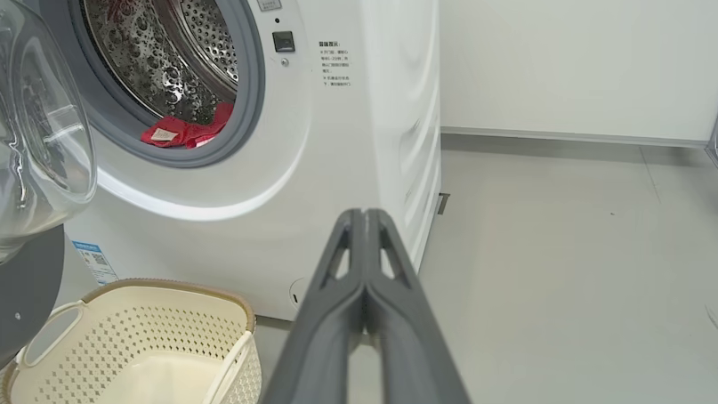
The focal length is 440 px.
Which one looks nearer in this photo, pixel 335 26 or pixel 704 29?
pixel 335 26

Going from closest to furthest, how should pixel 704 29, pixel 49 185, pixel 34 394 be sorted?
pixel 49 185
pixel 34 394
pixel 704 29

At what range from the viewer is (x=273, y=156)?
1.687ft

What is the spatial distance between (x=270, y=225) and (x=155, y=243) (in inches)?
8.71

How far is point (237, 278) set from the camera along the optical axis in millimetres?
636

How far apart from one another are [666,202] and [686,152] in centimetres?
22.4

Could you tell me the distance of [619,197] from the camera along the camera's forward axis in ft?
2.924

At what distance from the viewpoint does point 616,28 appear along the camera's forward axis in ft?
2.672

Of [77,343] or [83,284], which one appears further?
[83,284]

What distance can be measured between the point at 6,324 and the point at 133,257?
1.180 feet

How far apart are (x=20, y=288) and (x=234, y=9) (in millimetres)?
327

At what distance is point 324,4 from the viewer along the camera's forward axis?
0.402m

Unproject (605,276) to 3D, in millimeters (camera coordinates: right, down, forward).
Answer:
(401, 122, 712)

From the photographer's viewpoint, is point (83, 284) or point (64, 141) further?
point (83, 284)

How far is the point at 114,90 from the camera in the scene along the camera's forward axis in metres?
0.598

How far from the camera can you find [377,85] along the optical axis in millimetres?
433

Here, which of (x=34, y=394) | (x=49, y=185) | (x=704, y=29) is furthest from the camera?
(x=704, y=29)

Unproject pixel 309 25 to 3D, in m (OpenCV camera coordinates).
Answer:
(-0.048, -0.167, 0.413)

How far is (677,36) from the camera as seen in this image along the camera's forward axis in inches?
30.88

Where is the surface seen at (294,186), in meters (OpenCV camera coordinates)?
(-0.076, -0.018, 0.510)

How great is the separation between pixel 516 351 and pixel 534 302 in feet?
0.339

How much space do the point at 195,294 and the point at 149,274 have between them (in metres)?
0.163

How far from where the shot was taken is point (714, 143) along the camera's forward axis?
2.865 ft
